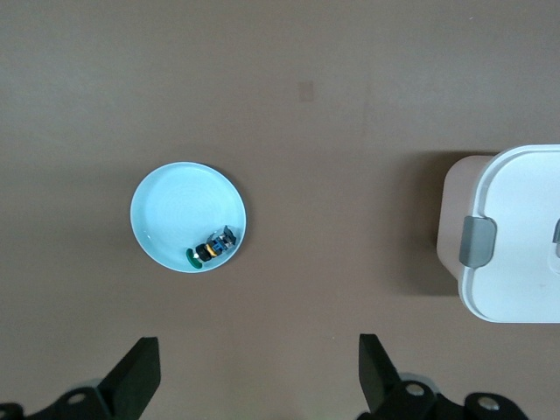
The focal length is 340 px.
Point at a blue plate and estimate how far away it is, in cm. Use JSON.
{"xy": [185, 201], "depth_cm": 55.4}
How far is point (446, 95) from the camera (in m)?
0.522
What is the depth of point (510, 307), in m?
0.425
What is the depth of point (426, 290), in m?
0.600
